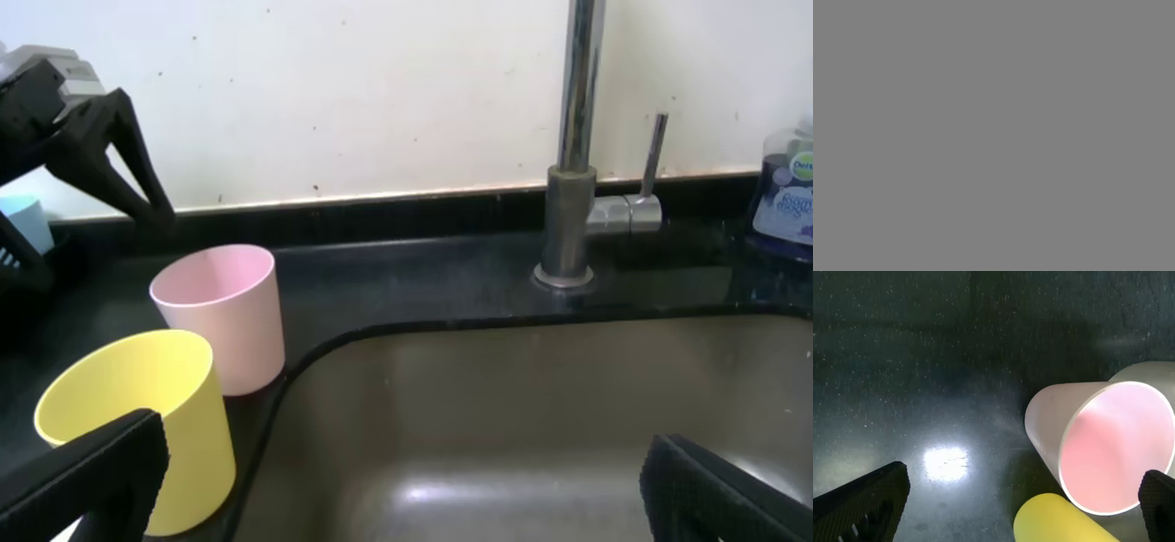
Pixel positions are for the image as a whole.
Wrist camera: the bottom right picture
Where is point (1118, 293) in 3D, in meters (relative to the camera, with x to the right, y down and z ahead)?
(0.109, -0.098, 0.204)

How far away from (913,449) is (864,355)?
0.069m

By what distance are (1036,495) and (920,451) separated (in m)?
0.107

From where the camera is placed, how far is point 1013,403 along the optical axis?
194mm

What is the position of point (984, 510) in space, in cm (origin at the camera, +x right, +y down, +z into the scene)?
(-0.8, 8.6, 20.1)

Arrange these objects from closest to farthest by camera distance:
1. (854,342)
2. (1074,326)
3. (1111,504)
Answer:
(1111,504)
(854,342)
(1074,326)

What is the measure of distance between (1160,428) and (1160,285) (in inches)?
6.32

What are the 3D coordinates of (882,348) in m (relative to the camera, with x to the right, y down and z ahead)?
(-0.071, -0.037, 0.162)

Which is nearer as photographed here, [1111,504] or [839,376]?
[1111,504]

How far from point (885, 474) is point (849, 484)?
0.012 m

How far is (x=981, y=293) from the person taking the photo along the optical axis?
0.173 meters

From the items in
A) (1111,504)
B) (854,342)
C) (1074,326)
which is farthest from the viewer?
(1074,326)

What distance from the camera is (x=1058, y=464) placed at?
0.119 meters

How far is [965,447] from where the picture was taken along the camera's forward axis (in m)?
0.188

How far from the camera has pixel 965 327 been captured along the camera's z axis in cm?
17.4

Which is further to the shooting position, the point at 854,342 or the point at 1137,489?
the point at 854,342

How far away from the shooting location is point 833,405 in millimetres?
159

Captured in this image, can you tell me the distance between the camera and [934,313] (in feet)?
0.549

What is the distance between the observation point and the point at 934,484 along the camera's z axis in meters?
0.186

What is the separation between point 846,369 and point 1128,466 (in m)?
0.186

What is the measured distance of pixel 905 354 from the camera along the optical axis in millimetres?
166

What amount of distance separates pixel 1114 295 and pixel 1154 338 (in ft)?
0.208
